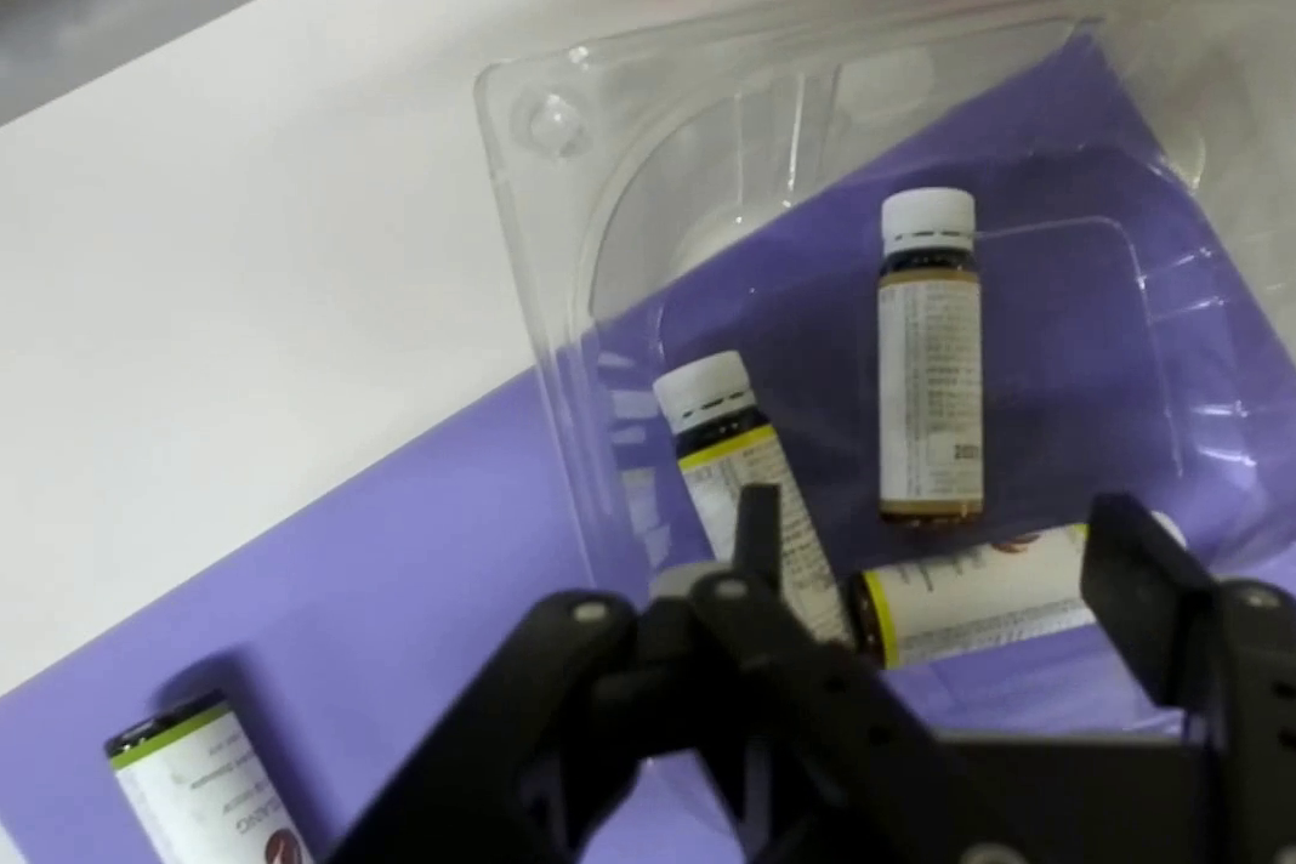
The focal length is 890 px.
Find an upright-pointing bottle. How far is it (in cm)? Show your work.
Position in the image: (931, 390)
Edge pixels: (928, 188), (931, 522)
Span in the image = sqrt((931 - 928)**2 + (522 - 188)**2) = 334 px
Real span ~ 7.9 cm
Distance = focal length * real span / span in the image = 890 * 7.9 / 334 = 21.1 cm
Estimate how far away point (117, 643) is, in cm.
21.2
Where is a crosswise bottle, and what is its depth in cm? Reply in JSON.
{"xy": [985, 594], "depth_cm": 20.3}
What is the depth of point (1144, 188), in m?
0.23
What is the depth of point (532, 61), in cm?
22.1
